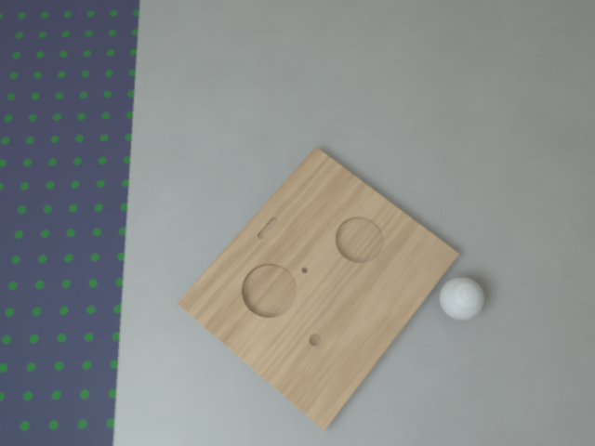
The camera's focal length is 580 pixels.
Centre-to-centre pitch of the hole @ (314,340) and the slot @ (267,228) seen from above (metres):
0.12 meters
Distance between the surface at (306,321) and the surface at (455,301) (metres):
0.14 meters
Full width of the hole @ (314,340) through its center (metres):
0.01 meters
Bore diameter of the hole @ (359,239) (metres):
0.05 meters
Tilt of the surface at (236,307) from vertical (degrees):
90 deg
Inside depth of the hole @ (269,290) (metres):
0.01 meters
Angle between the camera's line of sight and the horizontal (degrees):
73 deg
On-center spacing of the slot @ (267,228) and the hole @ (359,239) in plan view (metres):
0.09 meters
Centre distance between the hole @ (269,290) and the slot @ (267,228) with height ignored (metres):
0.06 meters
